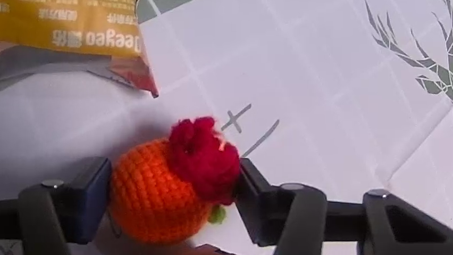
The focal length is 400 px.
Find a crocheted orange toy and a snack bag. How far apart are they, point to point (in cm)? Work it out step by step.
Crocheted orange toy: at (166, 186), depth ≈ 12.2 cm
Snack bag: at (7, 3), depth ≈ 13.6 cm
Offset in the image plane ≈ 8.4 cm
Depth offset = 13.6 − 12.2 = 1.4 cm
Distance = √(offset in the image plane² + depth offset²) = √(8.4² + 1.4²) = 8.5 cm
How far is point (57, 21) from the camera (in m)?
0.143
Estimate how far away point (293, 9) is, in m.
0.216
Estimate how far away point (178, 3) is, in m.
0.200
